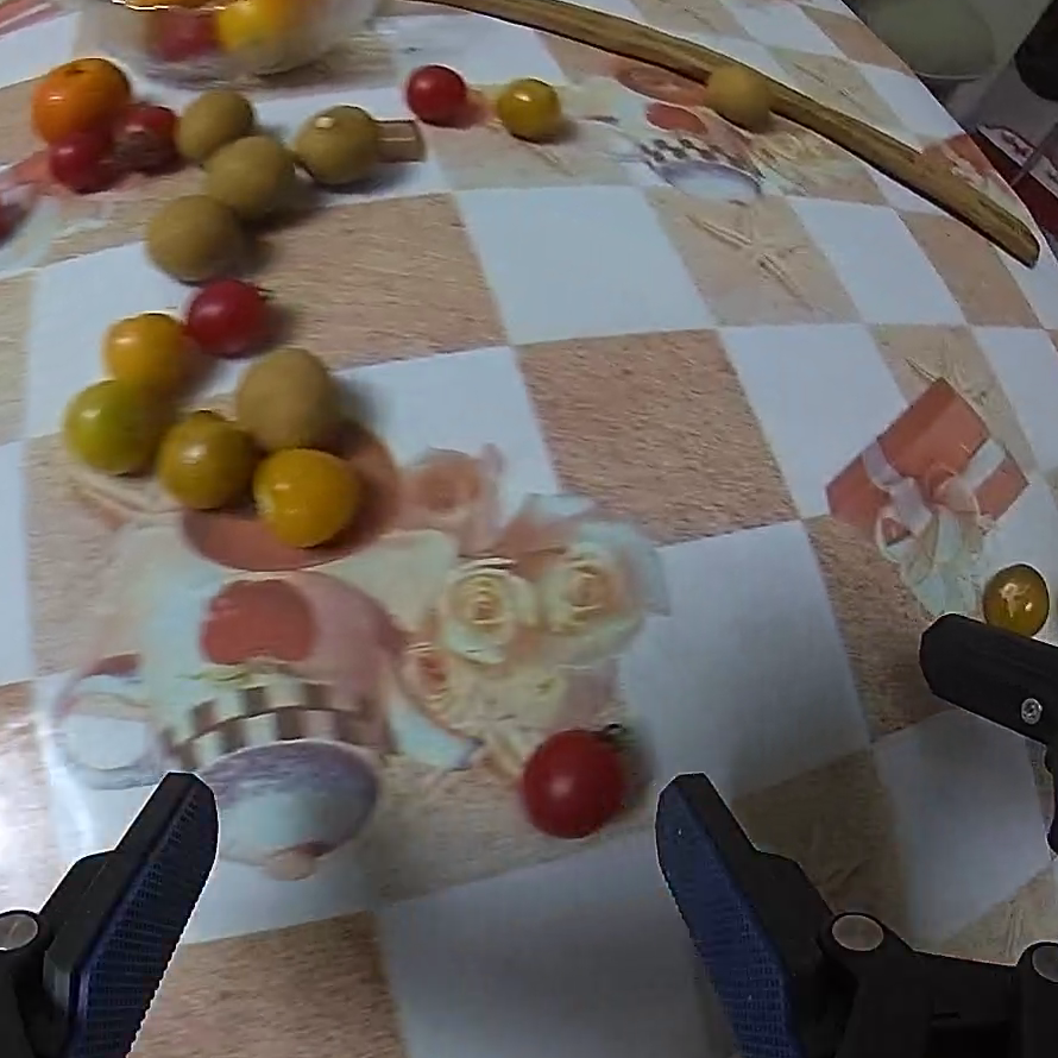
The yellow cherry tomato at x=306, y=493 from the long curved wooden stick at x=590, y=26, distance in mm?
Looks like 254 millimetres.
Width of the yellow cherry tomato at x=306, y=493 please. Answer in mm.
23 millimetres, roughly.
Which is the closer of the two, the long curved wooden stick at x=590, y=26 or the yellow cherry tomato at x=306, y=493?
The yellow cherry tomato is closer.
